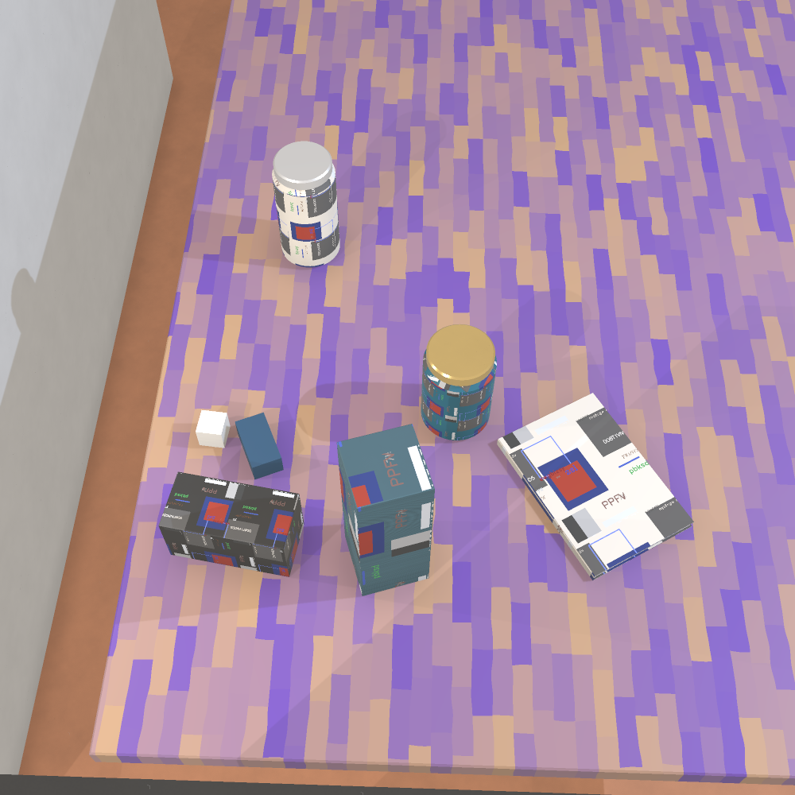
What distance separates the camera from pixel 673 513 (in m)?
1.121

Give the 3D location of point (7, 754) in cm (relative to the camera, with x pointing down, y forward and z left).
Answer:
(52.0, 152.2, 56.8)

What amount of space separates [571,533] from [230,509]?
359 mm

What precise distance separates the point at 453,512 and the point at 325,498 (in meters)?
0.140

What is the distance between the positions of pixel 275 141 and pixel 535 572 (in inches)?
28.06

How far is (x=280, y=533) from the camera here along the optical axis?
1041 millimetres

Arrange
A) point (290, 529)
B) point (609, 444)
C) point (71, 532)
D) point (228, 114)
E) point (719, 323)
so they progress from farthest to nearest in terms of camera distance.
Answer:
point (71, 532) > point (228, 114) > point (719, 323) > point (609, 444) > point (290, 529)

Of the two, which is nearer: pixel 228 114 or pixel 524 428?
pixel 524 428

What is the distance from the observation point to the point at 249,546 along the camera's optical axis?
104.4 centimetres

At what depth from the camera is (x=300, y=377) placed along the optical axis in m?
1.229

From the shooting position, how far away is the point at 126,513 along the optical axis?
1.805m

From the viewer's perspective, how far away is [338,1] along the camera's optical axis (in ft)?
5.290

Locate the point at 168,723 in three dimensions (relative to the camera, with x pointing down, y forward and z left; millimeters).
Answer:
(314, 1008, 221)

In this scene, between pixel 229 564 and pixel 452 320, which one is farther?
pixel 452 320

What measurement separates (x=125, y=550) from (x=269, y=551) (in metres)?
0.804

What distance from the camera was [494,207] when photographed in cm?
137.9

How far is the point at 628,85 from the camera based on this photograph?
1510mm

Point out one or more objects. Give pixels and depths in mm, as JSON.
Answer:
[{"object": "box", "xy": [232, 524], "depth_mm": 1047}, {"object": "book", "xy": [594, 485], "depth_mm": 1139}]
